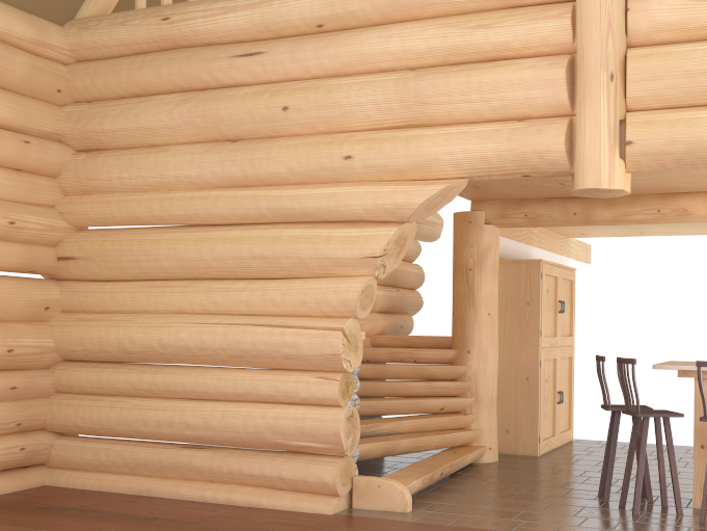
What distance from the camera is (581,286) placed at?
15.8m

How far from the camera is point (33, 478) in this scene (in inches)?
345

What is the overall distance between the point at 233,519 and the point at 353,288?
2.10m

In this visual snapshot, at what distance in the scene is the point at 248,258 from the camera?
8152mm

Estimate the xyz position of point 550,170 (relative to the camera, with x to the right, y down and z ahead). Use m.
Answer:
(1.52, -0.73, 7.04)

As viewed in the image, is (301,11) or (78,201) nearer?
(301,11)

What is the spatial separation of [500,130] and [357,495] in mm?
3258

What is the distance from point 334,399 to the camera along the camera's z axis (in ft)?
25.0

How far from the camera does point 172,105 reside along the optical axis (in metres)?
8.54

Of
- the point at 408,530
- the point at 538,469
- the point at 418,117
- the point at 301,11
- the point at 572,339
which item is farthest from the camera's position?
the point at 572,339

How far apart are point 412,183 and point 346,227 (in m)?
0.72

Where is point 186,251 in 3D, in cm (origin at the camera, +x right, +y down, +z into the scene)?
(-149, -12, 841)

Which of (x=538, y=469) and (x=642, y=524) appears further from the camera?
(x=538, y=469)

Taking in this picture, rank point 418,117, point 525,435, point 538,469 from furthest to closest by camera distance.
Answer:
point 525,435, point 538,469, point 418,117

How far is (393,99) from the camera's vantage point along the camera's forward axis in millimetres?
7558

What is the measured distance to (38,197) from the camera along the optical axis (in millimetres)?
8936

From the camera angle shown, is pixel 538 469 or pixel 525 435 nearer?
pixel 538 469

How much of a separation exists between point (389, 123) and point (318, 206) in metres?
0.92

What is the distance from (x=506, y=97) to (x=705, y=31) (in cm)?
152

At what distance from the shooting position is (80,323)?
8.84 metres

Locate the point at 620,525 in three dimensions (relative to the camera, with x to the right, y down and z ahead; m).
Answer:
(2.13, 2.07, 7.13)

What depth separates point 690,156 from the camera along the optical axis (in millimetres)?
6523

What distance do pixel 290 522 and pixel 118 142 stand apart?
3.98 metres
